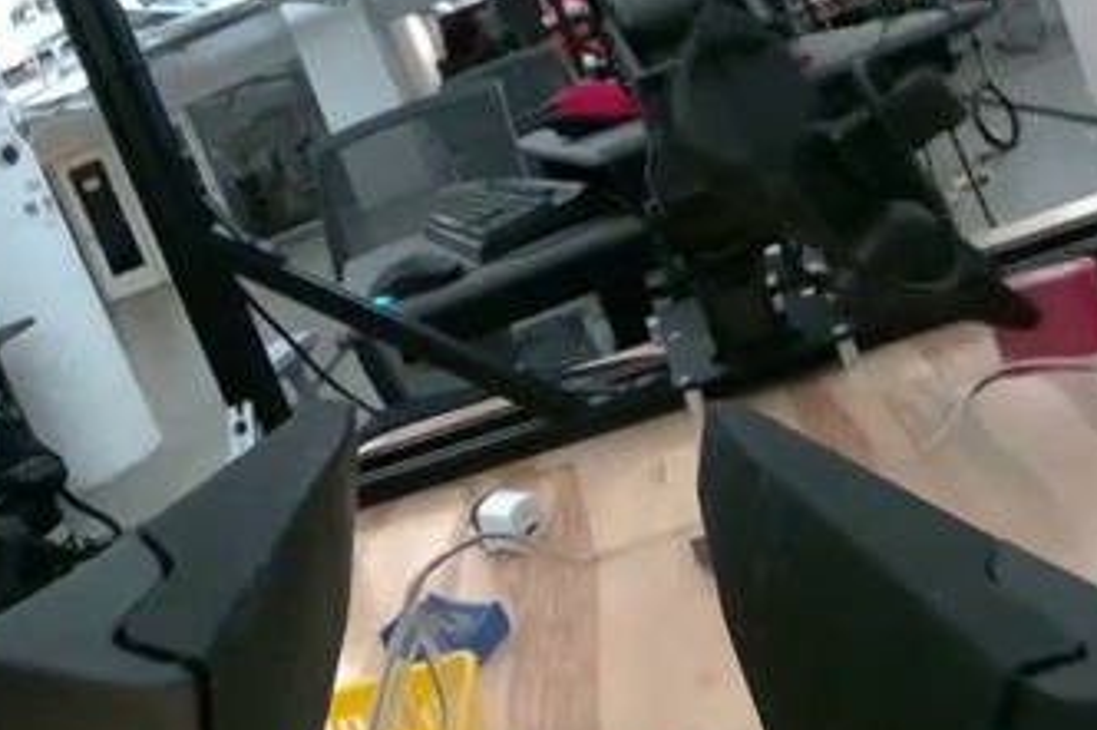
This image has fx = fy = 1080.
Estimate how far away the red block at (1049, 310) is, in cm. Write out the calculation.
Physical size: about 4.7 cm
Endpoints: (1040, 272), (1062, 359)
Apparent size = sqrt((1062 - 1040)^2 + (359 - 272)^2) = 90 px
Depth = focal length * physical size / apparent size = 1080 * 4.7 / 90 = 56.4 cm
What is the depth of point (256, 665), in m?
0.069
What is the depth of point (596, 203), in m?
1.337
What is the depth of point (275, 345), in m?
0.869
